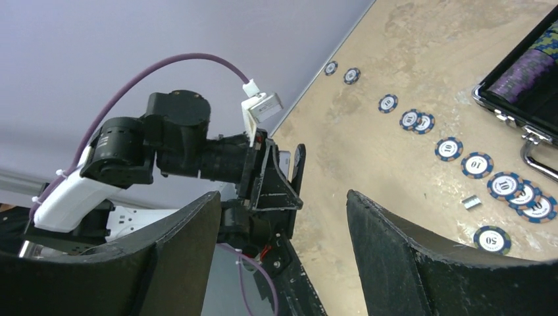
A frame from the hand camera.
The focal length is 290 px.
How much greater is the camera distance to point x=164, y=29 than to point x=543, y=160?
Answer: By about 9.9 in.
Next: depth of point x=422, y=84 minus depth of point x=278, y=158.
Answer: By about 4.5 in.
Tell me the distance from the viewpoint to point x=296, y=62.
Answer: I'd estimate 30.1 in.
